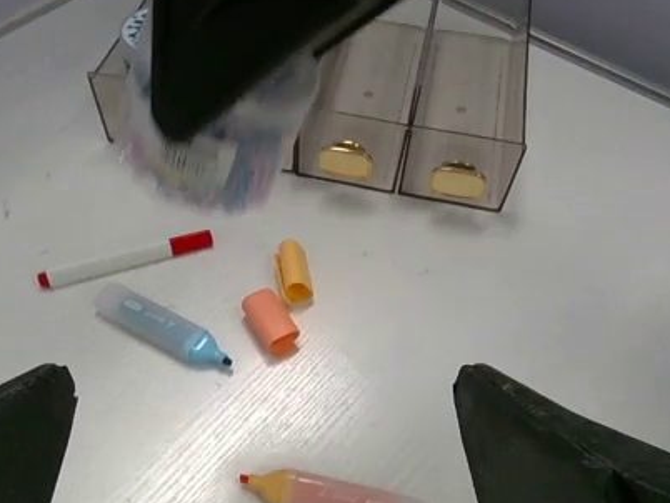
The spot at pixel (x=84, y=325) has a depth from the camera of 16 in.
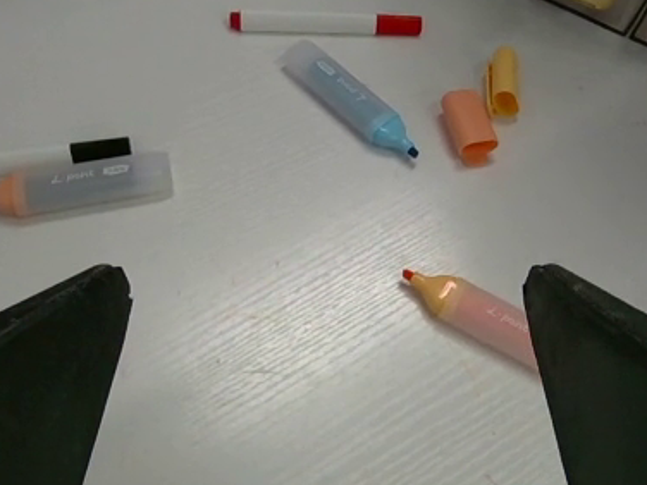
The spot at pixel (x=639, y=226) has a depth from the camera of 14 in.
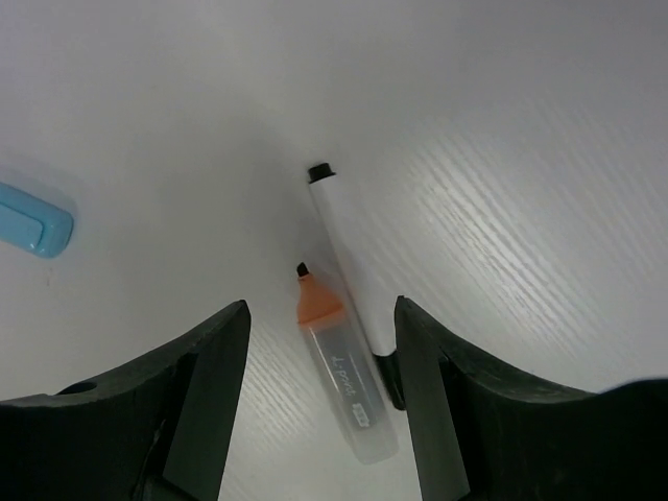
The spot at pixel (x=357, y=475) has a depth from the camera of 8 in.
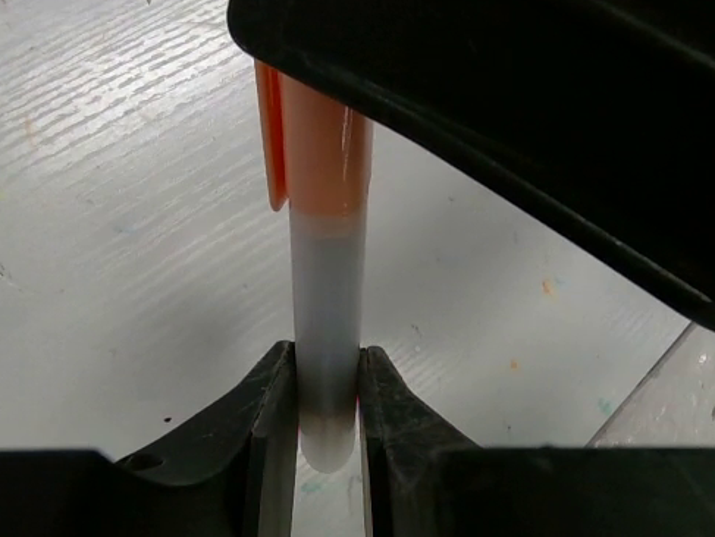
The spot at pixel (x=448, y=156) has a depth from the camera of 3 in.
